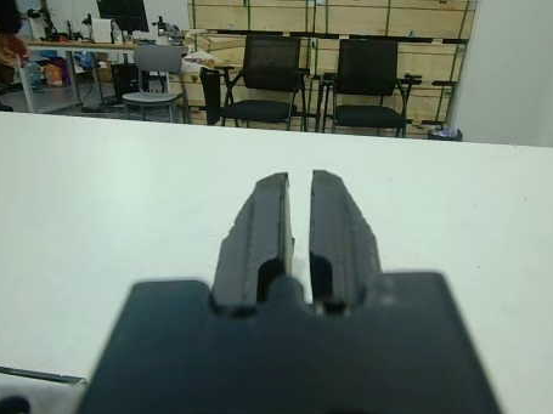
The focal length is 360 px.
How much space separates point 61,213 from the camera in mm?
352

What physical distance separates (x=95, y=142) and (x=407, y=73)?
247.5 centimetres

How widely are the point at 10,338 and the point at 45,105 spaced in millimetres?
4074

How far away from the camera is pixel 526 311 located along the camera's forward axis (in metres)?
0.236

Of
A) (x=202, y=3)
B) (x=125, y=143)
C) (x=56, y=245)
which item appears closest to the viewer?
(x=56, y=245)

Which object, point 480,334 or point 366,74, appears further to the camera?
point 366,74

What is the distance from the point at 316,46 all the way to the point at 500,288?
2.724 m

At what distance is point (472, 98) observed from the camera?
2.422 metres

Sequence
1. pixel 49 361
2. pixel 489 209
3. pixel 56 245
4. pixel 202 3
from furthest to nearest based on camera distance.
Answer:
pixel 202 3, pixel 489 209, pixel 56 245, pixel 49 361

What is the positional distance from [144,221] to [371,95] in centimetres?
242.9

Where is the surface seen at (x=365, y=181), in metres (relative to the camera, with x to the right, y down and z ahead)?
(0.111, -0.032, 0.442)

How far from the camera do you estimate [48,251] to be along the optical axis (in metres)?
0.293

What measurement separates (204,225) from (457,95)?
266.5 centimetres

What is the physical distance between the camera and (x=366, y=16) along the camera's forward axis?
2505 millimetres

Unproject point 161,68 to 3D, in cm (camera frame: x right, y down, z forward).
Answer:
(-87.4, -105.3, 276.2)

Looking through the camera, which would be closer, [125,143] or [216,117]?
[125,143]

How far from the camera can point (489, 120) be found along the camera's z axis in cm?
244.4

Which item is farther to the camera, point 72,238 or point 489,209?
point 489,209

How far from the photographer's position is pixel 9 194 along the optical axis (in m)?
0.388

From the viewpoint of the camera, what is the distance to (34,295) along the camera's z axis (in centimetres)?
24.8

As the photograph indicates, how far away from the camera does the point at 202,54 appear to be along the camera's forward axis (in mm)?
2801

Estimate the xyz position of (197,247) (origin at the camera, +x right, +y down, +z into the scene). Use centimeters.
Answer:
(-6.5, 3.3, 30.4)

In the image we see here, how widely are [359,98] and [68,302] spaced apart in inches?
103.30
